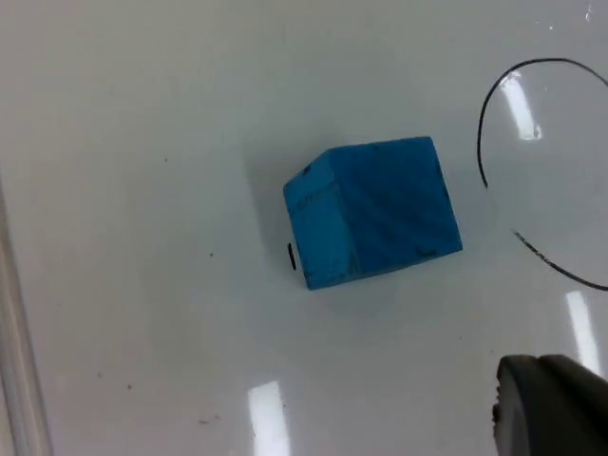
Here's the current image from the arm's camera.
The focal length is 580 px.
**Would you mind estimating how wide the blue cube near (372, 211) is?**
~6.9 cm

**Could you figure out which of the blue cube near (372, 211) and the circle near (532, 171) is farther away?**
The circle

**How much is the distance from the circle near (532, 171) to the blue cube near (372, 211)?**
~15.0 cm

